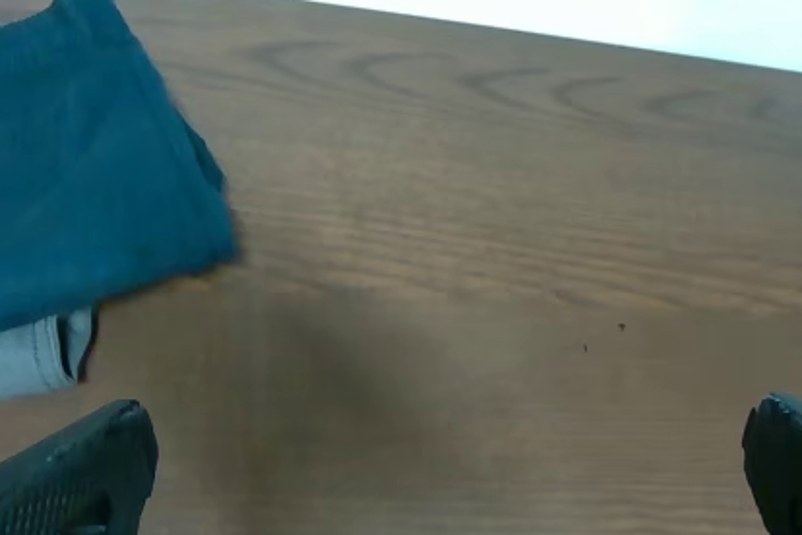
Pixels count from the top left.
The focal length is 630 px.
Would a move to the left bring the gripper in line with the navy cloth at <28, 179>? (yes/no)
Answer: Yes.
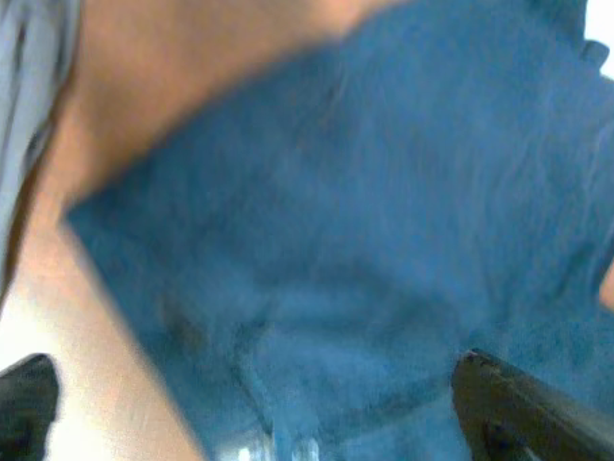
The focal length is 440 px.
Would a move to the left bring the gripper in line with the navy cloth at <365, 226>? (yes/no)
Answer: No.
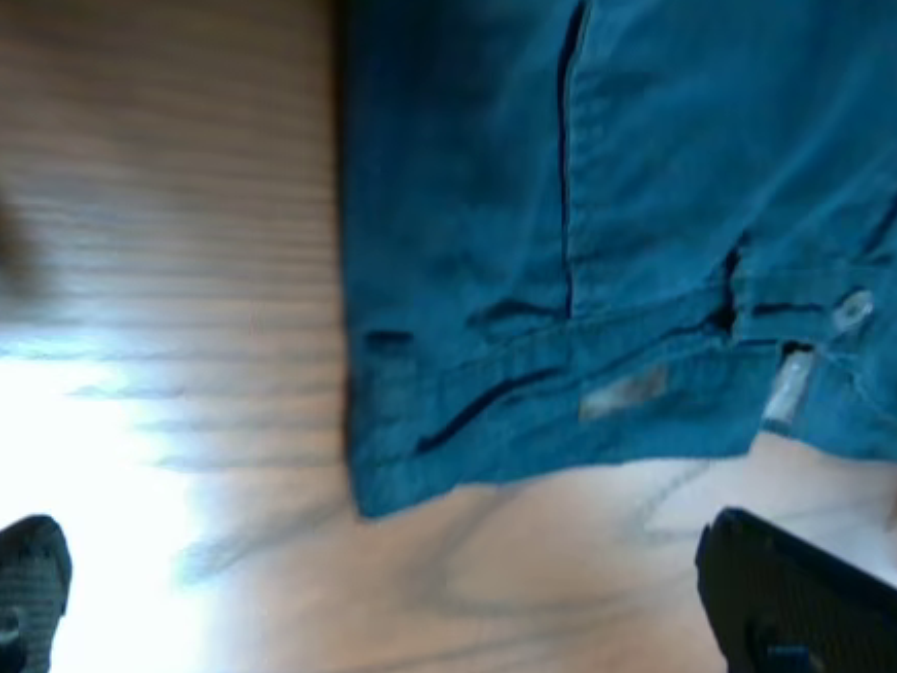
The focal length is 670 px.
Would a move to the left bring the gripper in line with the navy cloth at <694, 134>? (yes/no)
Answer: No.
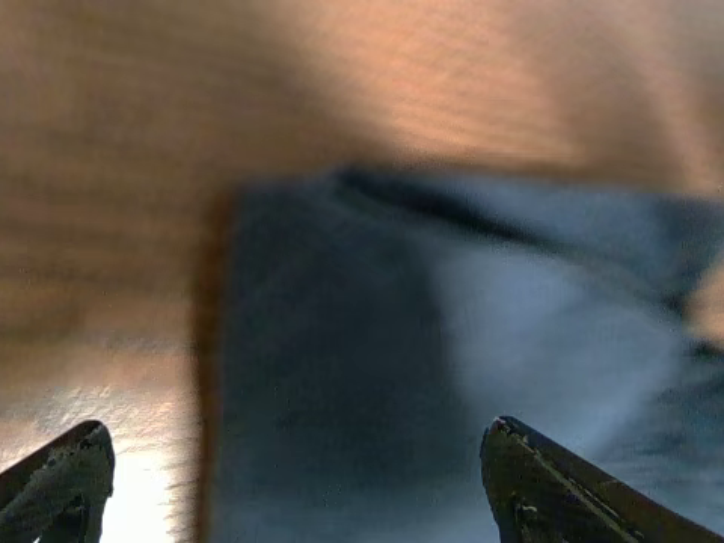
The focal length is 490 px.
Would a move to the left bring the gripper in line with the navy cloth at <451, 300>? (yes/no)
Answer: No.
